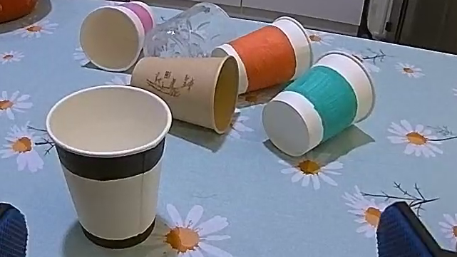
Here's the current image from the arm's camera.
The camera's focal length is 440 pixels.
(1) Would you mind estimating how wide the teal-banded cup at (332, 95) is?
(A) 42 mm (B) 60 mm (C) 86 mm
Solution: (B)
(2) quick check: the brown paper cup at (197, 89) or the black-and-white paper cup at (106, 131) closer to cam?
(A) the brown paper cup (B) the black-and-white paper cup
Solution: (B)
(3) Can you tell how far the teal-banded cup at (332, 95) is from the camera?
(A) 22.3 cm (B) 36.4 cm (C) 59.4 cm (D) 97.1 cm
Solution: (B)
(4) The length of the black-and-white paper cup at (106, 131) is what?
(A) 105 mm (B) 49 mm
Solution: (A)
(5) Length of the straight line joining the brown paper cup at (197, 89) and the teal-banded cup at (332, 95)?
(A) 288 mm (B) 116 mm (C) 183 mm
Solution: (B)
